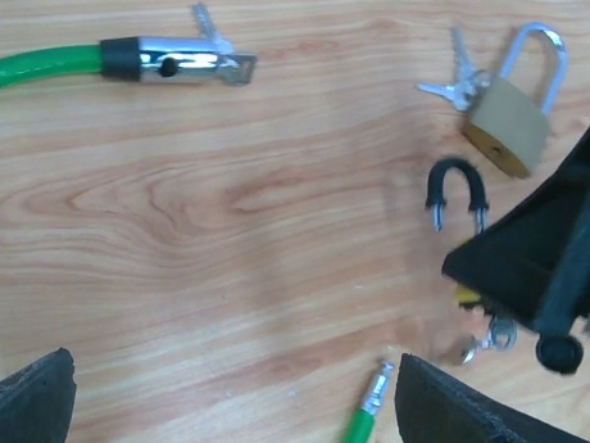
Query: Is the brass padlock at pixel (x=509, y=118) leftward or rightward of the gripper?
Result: Right
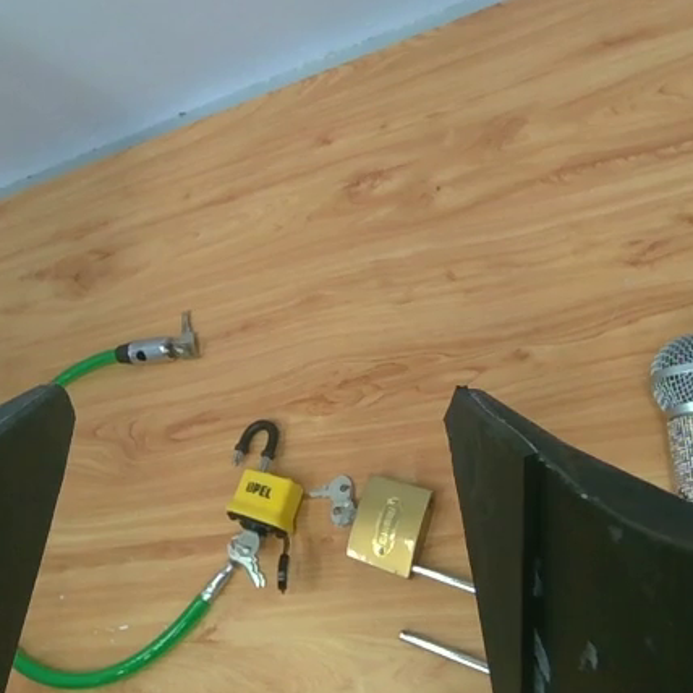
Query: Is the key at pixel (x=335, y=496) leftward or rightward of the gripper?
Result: Right
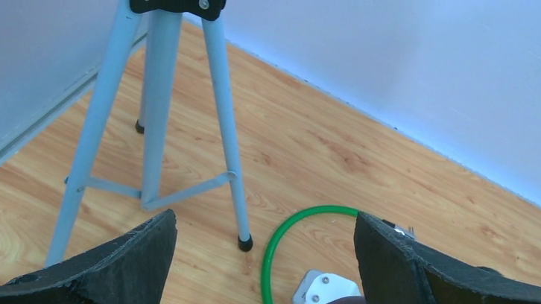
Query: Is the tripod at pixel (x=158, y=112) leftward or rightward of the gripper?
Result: Left
